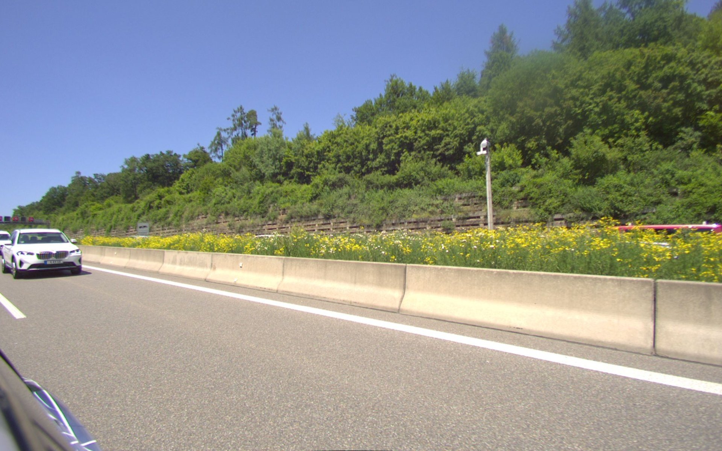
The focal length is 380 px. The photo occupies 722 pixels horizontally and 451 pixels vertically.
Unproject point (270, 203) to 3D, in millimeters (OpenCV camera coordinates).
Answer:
(-11215, -2639, 49424)

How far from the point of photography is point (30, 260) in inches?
526

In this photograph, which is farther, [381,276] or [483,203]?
[483,203]

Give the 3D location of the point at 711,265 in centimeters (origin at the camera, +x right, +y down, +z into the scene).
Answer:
(425, 48, 448)

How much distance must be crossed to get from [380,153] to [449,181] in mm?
13666

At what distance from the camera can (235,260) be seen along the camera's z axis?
408 inches

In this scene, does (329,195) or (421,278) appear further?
(329,195)

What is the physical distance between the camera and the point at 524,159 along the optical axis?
112 feet

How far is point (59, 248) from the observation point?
46.5ft

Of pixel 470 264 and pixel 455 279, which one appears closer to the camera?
pixel 455 279

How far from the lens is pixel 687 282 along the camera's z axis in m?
4.20

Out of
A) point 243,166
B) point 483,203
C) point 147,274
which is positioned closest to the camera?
point 147,274

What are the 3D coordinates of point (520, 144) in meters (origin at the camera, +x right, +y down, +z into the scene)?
(14.49, -6.84, 32.98)

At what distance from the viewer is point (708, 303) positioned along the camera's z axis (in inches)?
161

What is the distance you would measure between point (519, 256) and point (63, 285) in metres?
12.3

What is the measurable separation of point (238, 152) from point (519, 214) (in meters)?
47.4

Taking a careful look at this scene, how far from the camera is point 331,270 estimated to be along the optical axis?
7.84 metres

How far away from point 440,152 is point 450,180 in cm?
514

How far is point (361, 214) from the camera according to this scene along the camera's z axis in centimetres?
3828

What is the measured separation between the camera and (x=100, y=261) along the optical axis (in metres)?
18.1

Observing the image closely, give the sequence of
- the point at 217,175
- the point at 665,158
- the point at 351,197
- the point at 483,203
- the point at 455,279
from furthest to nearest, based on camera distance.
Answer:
the point at 217,175, the point at 351,197, the point at 483,203, the point at 665,158, the point at 455,279

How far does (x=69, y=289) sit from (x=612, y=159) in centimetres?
2945

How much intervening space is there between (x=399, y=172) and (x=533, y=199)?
13.4 meters
